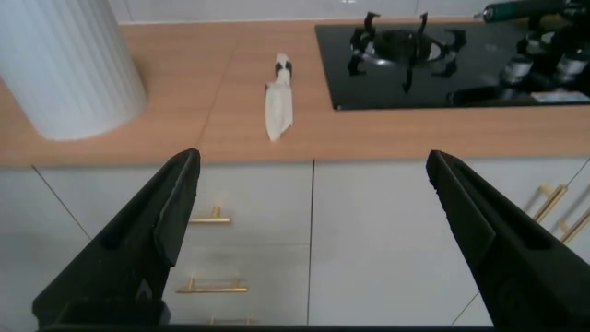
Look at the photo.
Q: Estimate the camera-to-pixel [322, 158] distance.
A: 15.9 in
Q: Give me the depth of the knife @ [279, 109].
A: 17.6 in
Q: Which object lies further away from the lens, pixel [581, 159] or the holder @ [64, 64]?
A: Pixel [581, 159]
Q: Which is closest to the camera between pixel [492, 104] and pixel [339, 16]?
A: Pixel [492, 104]
